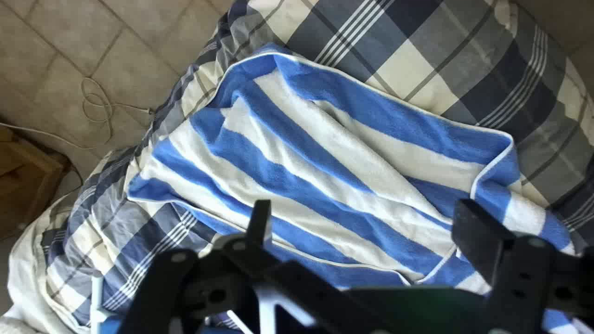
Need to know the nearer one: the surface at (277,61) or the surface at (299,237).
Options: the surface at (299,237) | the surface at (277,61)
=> the surface at (277,61)
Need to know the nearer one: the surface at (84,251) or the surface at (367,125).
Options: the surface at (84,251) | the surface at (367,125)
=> the surface at (367,125)
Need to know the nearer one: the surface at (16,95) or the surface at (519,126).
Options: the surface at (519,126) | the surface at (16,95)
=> the surface at (519,126)
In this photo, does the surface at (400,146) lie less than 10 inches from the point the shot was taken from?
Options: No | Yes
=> No
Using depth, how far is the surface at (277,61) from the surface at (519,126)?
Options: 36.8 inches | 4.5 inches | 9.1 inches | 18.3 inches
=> 18.3 inches
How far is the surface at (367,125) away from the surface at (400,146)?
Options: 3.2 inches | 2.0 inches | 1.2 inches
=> 3.2 inches
